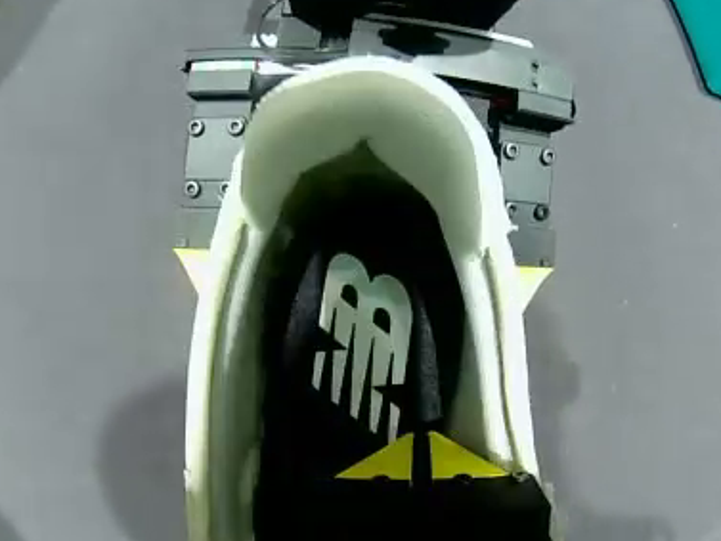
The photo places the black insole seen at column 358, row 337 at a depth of 11.6 centimeters.
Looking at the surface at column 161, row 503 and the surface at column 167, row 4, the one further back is the surface at column 167, row 4.
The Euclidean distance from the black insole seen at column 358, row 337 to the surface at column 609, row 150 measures 16.6 centimeters.
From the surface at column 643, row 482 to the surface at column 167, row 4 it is 39.0 centimeters.
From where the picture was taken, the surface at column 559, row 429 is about 16.1 centimeters away.
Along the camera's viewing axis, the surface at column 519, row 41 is 11.2 centimeters out.
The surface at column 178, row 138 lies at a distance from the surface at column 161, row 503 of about 17.6 centimeters.
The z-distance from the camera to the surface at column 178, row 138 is 17.8 centimeters.
